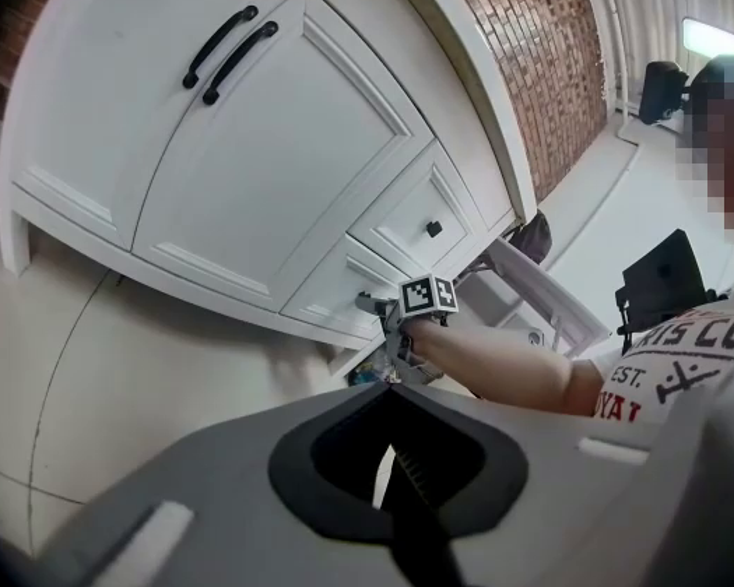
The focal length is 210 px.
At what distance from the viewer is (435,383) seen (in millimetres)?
808

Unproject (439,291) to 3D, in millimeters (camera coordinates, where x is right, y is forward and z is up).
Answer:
(118, 330, 3)

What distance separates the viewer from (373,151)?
28.7 cm

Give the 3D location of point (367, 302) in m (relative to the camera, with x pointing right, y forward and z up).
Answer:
(0.000, 0.426, -0.019)

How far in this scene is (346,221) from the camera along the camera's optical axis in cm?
35.3

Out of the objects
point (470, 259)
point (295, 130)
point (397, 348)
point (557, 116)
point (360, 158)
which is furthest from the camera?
point (557, 116)

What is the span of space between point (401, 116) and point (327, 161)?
0.443 ft

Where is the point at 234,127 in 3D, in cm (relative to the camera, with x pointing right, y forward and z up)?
(-17.8, 20.6, 21.0)

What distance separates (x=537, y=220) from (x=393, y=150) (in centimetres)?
93.1

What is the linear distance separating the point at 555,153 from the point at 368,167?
1.592 m

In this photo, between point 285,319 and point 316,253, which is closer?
point 316,253

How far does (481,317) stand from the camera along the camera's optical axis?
1254mm

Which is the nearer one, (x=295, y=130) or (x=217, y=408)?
(x=295, y=130)

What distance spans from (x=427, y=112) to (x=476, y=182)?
0.189 metres

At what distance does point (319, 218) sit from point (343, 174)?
0.271 feet

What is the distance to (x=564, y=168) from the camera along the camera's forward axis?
1.031 m

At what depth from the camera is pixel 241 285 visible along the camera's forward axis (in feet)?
1.199

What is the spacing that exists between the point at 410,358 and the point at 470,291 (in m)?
1.175

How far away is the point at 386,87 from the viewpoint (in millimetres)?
223

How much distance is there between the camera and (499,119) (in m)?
0.255

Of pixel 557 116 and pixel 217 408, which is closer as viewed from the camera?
pixel 217 408

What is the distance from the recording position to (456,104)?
0.844ft

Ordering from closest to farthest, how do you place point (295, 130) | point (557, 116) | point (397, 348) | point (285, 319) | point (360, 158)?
point (295, 130), point (360, 158), point (397, 348), point (285, 319), point (557, 116)
